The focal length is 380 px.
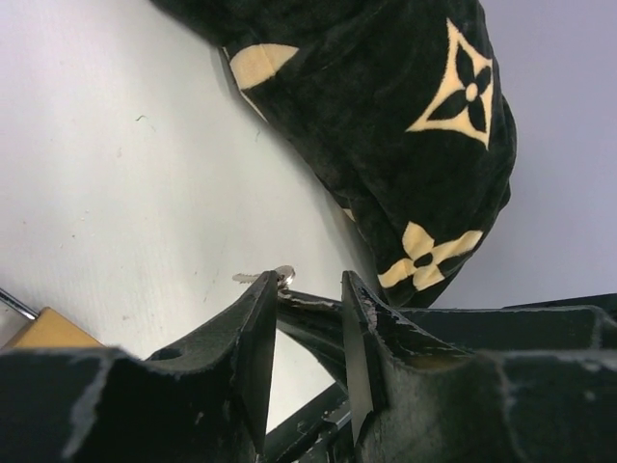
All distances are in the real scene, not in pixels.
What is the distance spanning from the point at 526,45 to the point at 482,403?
0.75 metres

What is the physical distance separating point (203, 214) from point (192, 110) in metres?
0.10

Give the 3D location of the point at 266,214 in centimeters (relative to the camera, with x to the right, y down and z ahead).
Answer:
(-5.2, -1.8, 40.9)

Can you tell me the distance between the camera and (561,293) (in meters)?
0.61

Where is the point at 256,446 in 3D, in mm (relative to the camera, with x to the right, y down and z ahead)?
(-13, 49, 85)

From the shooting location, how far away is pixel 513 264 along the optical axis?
65.8cm

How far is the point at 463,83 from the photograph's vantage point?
386 mm

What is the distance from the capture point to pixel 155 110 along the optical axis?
12.48 inches

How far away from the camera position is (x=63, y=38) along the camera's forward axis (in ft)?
0.87

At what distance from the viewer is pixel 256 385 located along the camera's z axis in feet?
0.28

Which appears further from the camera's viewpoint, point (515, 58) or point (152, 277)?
point (515, 58)

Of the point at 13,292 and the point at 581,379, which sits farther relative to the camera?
the point at 13,292

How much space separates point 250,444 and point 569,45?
734 mm

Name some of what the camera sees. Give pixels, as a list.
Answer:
- thin silver key (243, 278)

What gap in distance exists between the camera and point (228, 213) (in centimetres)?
36.7

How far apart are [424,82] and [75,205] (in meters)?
0.32

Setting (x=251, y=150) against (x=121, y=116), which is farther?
(x=251, y=150)

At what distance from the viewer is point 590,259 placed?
1.932 ft
